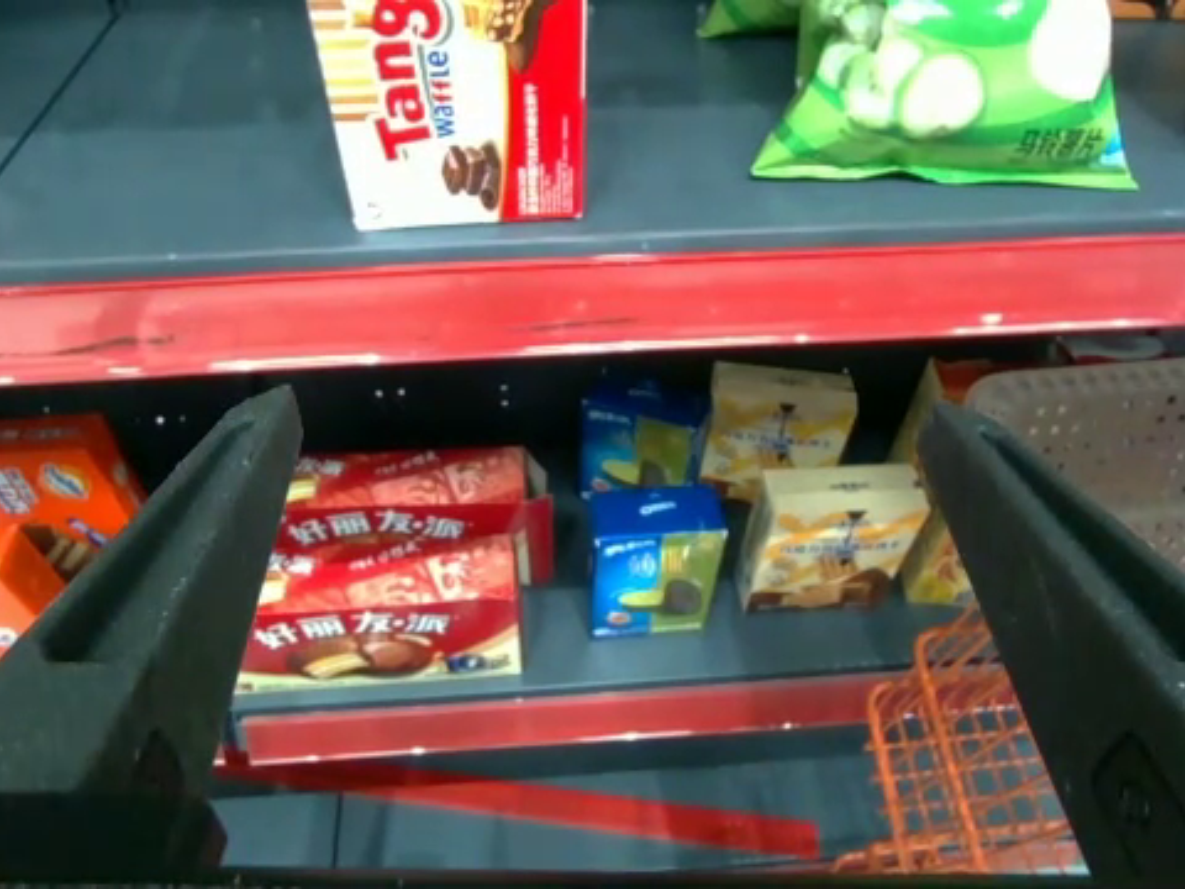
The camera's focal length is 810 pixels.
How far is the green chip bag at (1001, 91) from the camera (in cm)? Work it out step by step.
Physical size ≈ 13.1 cm
Edges: (801, 85), (1112, 95)
Size in pixels = √((1112 − 801)² + (95 − 85)²) = 311 px
Depth = focal length × physical size / size in pixels = 810 × 13.1 / 311 = 34.1 cm
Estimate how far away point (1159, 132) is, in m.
0.377
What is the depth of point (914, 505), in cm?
56.6
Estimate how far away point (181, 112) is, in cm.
39.0
